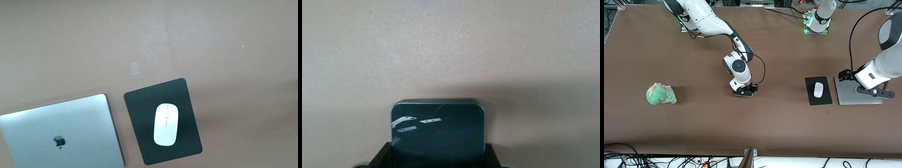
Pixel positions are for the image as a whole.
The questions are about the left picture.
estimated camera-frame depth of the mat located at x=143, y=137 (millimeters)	565
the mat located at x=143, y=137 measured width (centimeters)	16.3
